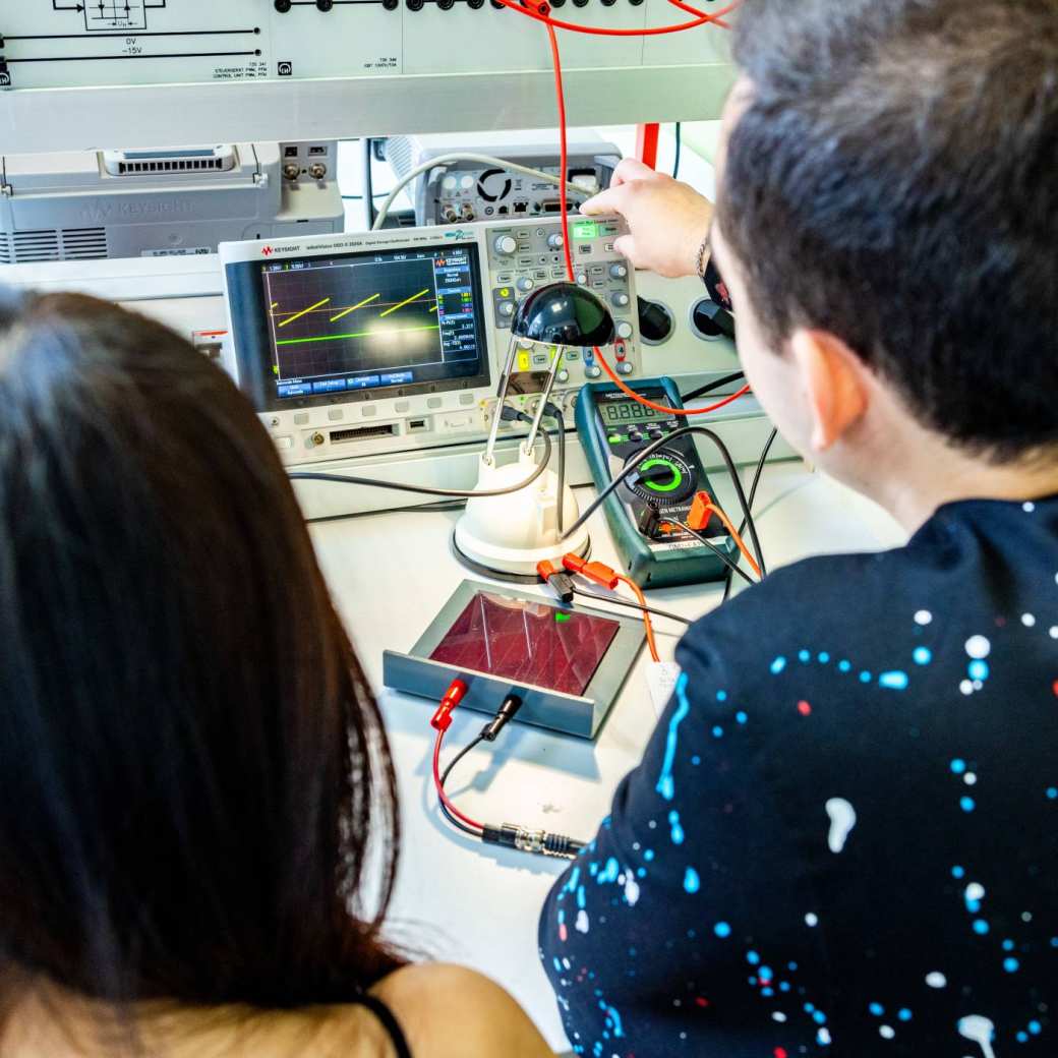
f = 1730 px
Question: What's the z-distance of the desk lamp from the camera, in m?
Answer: 1.38m

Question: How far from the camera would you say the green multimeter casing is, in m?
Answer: 1.42m

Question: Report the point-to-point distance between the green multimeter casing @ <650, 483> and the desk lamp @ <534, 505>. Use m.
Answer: 0.10m

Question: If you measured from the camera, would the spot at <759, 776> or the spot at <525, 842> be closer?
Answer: the spot at <759, 776>

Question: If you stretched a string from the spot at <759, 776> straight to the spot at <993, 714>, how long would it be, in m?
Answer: 0.13m

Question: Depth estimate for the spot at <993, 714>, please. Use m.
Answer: 0.91m

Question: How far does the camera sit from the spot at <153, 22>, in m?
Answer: 1.27m

